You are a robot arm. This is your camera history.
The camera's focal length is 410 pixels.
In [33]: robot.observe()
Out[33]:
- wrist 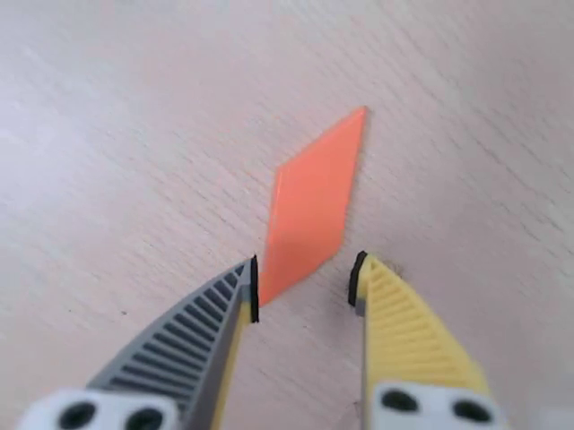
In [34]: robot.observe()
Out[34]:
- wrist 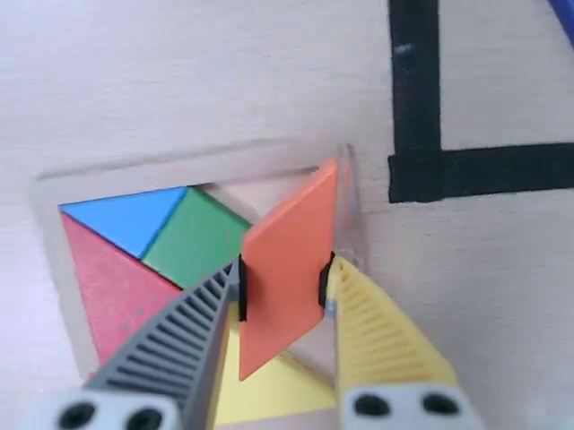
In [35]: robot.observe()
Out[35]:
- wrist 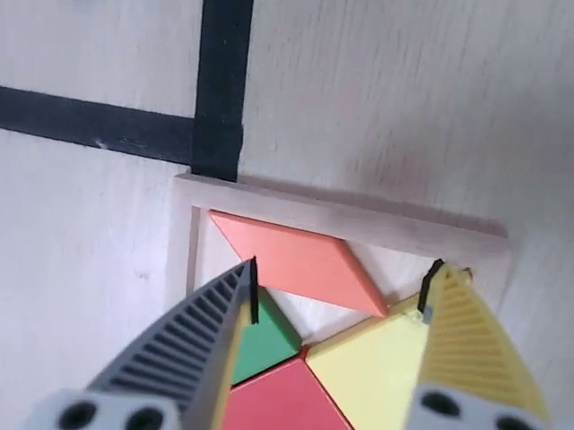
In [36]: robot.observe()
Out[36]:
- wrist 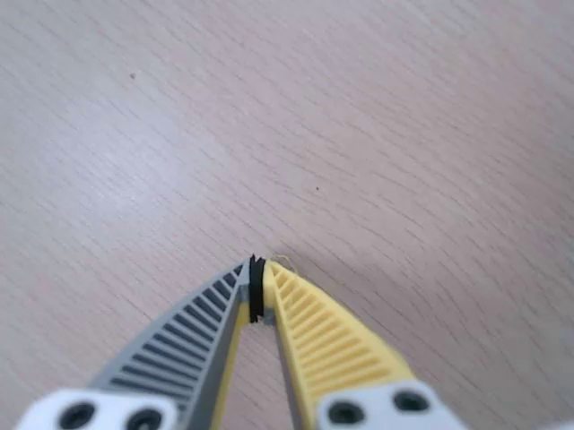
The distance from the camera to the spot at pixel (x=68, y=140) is 133 millimetres.
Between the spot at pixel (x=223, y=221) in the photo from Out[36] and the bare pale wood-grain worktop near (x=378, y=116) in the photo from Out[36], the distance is 57 millimetres.
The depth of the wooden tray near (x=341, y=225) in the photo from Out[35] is 149 millimetres.
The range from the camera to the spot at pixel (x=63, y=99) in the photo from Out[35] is 170 millimetres.
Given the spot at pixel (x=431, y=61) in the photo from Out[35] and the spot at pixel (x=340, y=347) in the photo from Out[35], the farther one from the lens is the spot at pixel (x=340, y=347) in the photo from Out[35].
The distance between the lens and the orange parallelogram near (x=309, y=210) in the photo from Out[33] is 136 millimetres.
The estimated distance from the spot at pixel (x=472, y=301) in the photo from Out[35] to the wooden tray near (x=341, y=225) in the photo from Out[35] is 55 millimetres.
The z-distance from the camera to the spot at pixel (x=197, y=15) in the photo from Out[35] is 147 millimetres.
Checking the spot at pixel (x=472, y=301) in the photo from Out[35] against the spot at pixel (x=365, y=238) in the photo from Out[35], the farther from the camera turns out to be the spot at pixel (x=365, y=238) in the photo from Out[35].
